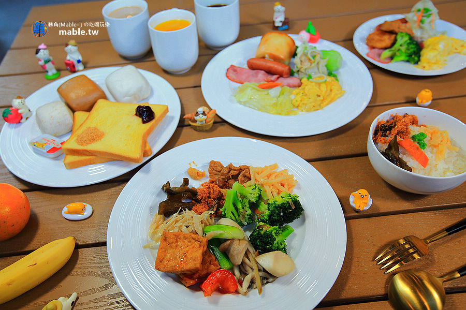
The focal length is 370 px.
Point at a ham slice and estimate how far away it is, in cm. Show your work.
Location: (258, 76)
Endpoints: (226, 72), (300, 83)
Apparent size = sqrt((300 - 226)**2 + (83 - 72)**2) = 75 px
Physical size ~ 11.5 cm
Depth = focal length * physical size / apparent size = 370 * 11.5 / 75 = 56.7 cm
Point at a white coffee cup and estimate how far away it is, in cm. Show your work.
Location: (174, 41)
Endpoints: (169, 9), (180, 73)
Apparent size = sqrt((180 - 169)**2 + (73 - 9)**2) = 65 px
Physical size ~ 9.9 cm
Depth = focal length * physical size / apparent size = 370 * 9.9 / 65 = 56.4 cm
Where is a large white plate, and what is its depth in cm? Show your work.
Location: (288, 123)
Endpoints: (202, 89), (370, 98)
Apparent size = sqrt((370 - 202)**2 + (98 - 89)**2) = 168 px
Physical size ~ 23.8 cm
Depth = focal length * physical size / apparent size = 370 * 23.8 / 168 = 52.4 cm
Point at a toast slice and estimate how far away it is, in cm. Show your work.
Location: (113, 132)
Endpoints: (61, 147), (167, 112)
Apparent size = sqrt((167 - 61)**2 + (147 - 112)**2) = 112 px
Physical size ~ 14.4 cm
Depth = focal length * physical size / apparent size = 370 * 14.4 / 112 = 47.6 cm
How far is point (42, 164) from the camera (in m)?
0.461
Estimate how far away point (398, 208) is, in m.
0.422
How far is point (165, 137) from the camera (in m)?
0.484
